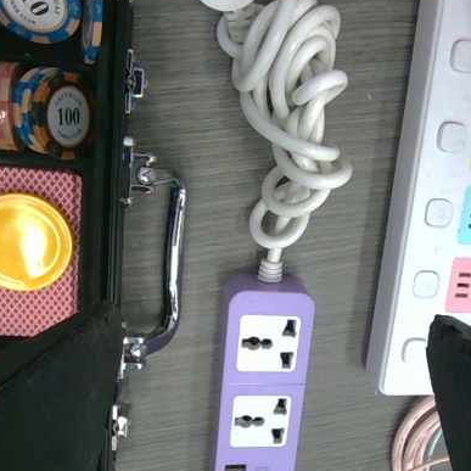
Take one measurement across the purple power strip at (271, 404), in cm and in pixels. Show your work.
Real span ~ 4.8 cm
Edge pixels: (220, 401), (301, 407)
Span in the image = sqrt((301 - 220)**2 + (407 - 401)**2) = 81 px
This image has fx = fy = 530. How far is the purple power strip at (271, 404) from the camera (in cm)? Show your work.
Distance from the camera = focal length * real span / span in the image = 530 * 4.8 / 81 = 31.4 cm
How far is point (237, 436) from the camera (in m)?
0.308
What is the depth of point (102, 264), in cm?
26.0
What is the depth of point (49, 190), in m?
0.261
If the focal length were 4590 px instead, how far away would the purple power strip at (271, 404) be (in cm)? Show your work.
Distance from the camera = focal length * real span / span in the image = 4590 * 4.8 / 81 = 272.0 cm
